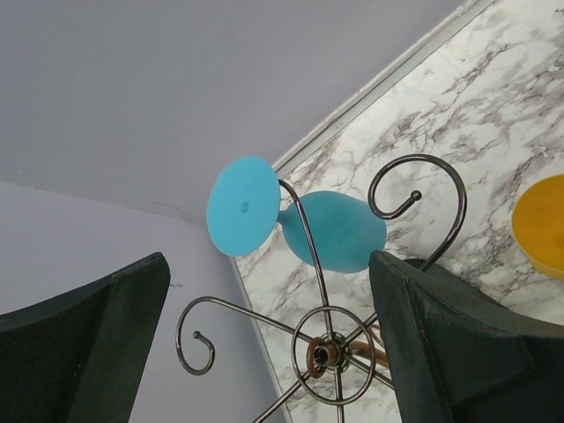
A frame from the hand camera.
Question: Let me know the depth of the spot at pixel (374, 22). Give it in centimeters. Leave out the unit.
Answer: 51.8

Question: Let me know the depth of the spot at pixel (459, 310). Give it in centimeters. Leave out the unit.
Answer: 8.2

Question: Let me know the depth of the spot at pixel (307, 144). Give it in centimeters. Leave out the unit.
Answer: 66.4

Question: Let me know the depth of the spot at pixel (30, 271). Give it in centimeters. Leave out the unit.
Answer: 43.9

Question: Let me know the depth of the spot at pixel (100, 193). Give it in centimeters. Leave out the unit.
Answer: 58.3

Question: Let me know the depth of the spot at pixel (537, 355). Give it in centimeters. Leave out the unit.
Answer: 5.2

